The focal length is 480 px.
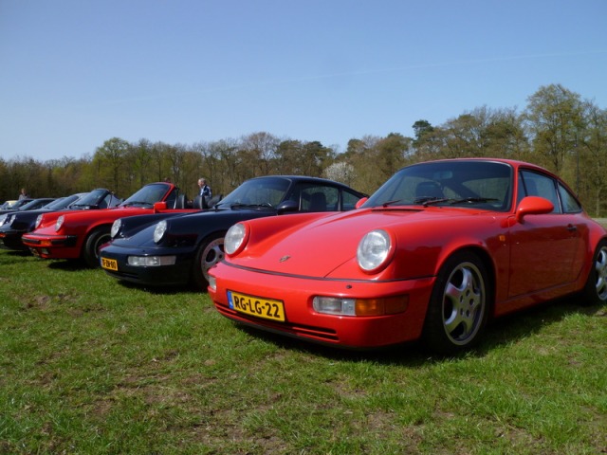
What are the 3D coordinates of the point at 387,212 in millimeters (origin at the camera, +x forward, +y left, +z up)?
(3586, -630, 110)

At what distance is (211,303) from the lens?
14.9 ft

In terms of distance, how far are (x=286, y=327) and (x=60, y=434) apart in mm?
1309

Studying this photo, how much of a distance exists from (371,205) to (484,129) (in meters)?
35.3

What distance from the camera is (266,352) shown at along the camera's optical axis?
3.00 m

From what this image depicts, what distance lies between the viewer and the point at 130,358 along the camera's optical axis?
295cm

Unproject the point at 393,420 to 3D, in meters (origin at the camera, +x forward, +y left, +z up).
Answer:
(2.09, -0.39, -0.85)

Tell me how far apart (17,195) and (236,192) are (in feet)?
157

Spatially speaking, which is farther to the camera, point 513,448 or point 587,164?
point 587,164

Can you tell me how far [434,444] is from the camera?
1878 millimetres

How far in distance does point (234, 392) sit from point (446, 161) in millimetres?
2750

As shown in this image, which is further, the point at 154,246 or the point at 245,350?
the point at 154,246

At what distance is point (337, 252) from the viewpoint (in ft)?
9.80

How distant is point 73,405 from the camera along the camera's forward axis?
7.43ft

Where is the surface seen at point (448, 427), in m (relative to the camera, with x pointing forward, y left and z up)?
(2.00, -0.60, -0.84)

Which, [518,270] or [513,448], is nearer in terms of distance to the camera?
[513,448]

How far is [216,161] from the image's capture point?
51.1m

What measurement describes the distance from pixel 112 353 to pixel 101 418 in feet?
3.25

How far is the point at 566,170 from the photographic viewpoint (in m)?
32.1

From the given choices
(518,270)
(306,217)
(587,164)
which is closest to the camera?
(518,270)

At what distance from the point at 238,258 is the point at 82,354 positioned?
120 centimetres

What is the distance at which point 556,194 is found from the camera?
170 inches

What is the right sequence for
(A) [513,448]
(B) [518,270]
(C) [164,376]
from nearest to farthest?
(A) [513,448], (C) [164,376], (B) [518,270]
